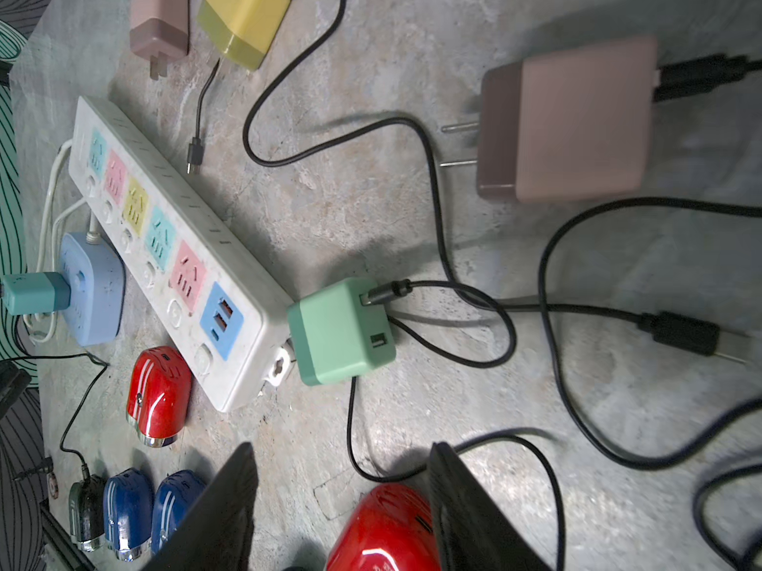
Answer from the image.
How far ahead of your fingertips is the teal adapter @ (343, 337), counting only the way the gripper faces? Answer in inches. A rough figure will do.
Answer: ~2 inches
